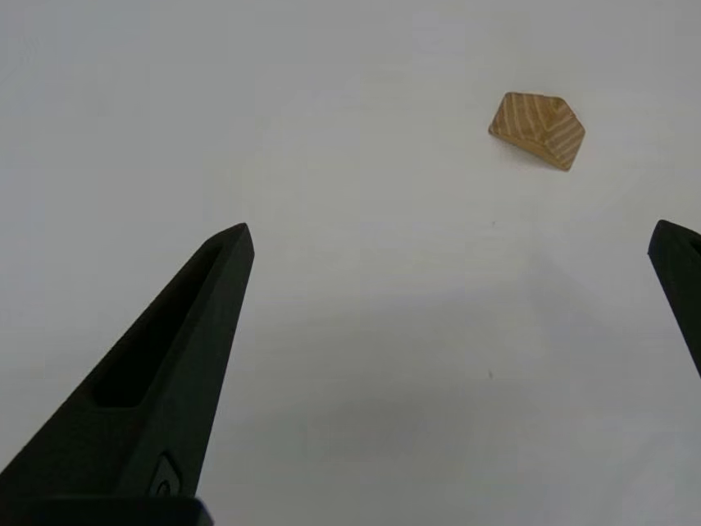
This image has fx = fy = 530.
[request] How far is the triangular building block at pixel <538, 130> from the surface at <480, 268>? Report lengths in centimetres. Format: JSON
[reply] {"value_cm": 7.6}
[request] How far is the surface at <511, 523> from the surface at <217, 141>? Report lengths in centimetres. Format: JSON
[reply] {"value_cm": 25.4}
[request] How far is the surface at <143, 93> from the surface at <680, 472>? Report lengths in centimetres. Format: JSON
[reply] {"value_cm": 35.1}
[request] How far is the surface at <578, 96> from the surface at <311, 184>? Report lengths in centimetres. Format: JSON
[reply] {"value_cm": 15.1}
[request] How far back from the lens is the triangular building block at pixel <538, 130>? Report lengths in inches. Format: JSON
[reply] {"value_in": 10.1}
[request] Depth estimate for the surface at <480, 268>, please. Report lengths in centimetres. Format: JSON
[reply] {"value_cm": 27.5}
